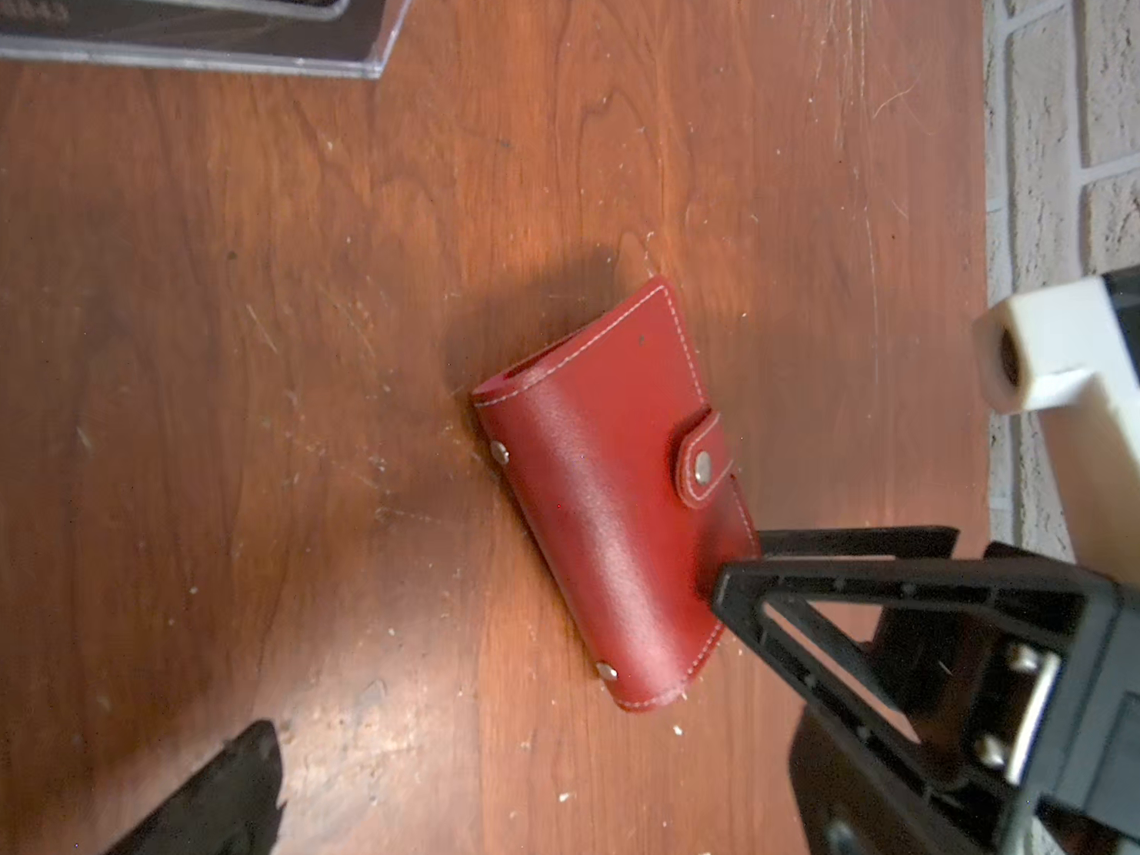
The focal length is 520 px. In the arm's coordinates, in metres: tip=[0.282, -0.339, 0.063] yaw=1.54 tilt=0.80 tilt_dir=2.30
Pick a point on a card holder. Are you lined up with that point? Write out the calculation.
Card holder: at (611, 493)
Spot straight below the gripper: (416, 665)
Offset right in the picture ≈ 0.045 m
Offset up in the picture ≈ 0.040 m
Picture right, in the arm's axes = (cos(yaw), sin(yaw)) = (cos(1.54), sin(1.54)) = (0.031, 1.000)
Picture up, in the arm's axes = (-sin(yaw), cos(yaw)) = (-1.000, 0.031)
Move = offset right × picture right + offset up × picture up = 0.045 × (0.031, 1.000) + 0.040 × (-1.000, 0.031) = (-0.039, 0.046) m
Goal = tip + move = (0.282, -0.339) + (-0.039, 0.046) = (0.243, -0.293) m
Distance to move = √((-0.039)² + 0.046²) = 0.060 m
Lined up (within 0.02 m)? 0.060 ≥ 0.02, so no
